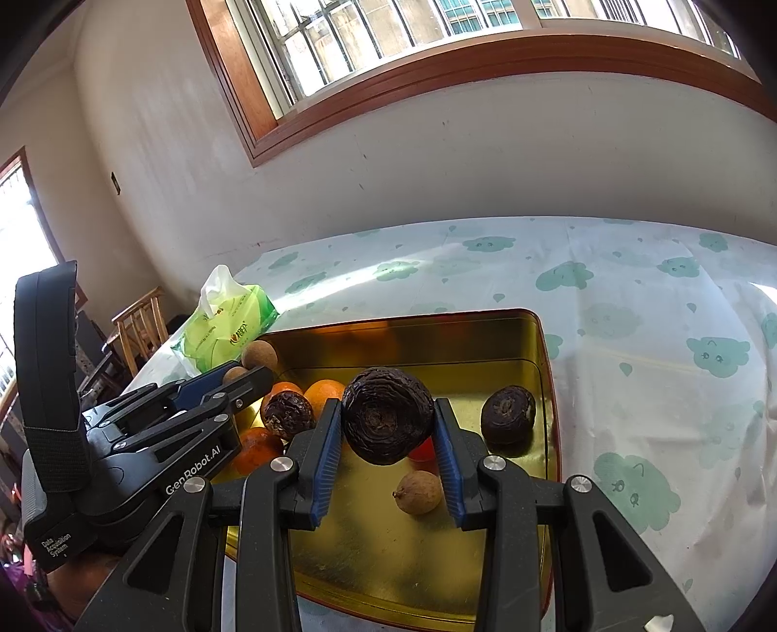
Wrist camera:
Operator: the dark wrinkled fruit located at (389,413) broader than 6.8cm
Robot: No.
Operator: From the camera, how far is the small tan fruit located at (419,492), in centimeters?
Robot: ~13.8cm.
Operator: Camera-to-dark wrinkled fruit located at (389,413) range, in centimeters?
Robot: ~10.9cm.
